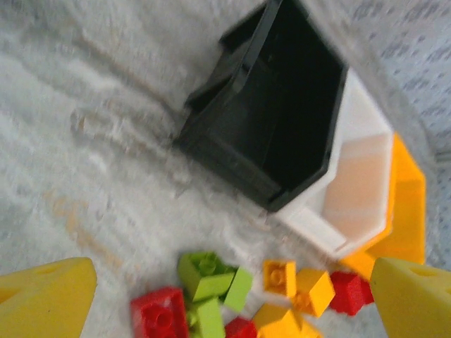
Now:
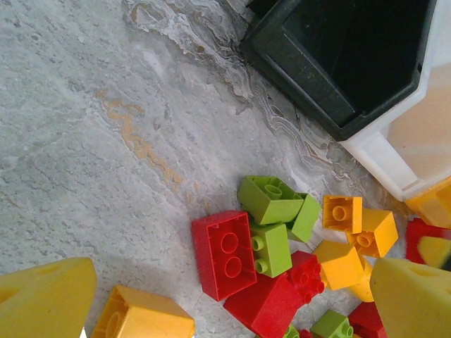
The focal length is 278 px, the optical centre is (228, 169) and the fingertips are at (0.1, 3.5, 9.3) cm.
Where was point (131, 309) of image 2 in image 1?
out of view
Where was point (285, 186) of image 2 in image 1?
[219, 261]
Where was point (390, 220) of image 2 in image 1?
[325, 280]
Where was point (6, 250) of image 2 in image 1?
out of view
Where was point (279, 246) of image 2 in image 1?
[211, 320]
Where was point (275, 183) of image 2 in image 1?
[212, 257]
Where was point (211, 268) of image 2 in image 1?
out of view
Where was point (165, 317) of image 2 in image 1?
out of view
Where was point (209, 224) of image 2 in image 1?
[144, 305]
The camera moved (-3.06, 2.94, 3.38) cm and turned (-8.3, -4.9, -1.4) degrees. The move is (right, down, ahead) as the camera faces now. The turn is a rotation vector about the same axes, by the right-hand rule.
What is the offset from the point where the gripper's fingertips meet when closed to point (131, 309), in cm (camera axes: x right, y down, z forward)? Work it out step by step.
In image 1: out of view, so can't triangulate
Depth by eye ≈ 12.9 cm
Right of the camera = (x - centre x) * depth / focal length = (131 - 228) * 12.9 / 278 = -4.5 cm
Down from the camera = (y - centre y) * depth / focal length = (309 - 169) * 12.9 / 278 = 6.5 cm
Offset = (right, down, depth) - fingertips = (-4.5, 6.5, 12.9) - (0.1, 3.5, 9.3) = (-4.6, 3.0, 3.6) cm
Between the fingers? no
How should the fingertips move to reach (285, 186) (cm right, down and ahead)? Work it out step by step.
In image 1: (219, 261)
Lens distortion: small
With the camera's turn undone = (219, 261) rotated by (8.3, 4.9, 1.4) degrees = (241, 218)
Parallax in x = 241 - 285 = -44 px
Pixels from centre = 241 - 228 = 13 px
Depth = (focal length * move right - pixels from centre * move ahead) / parallax = (278 * (-3.06) - 13 * 3.38) / (-44) = (-850.68 - 43.94) / (-44) = -894.62 / (-44) = 20.3 cm
Right of the camera = (x - centre x) * depth / focal length = (285 - 228) * 20.3 / 278 = 4.2 cm
Down from the camera = (y - centre y) * depth / focal length = (186 - 169) * 20.3 / 278 = 1.2 cm
Offset = (right, down, depth) - fingertips = (4.2, 1.2, 20.3) - (0.1, 3.5, 9.3) = (4.1, -2.3, 11.0) cm
Between the fingers? no
